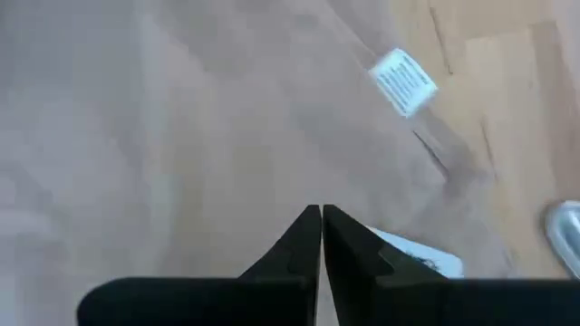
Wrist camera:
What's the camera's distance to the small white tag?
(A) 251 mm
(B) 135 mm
B
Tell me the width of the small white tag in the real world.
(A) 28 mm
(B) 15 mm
A
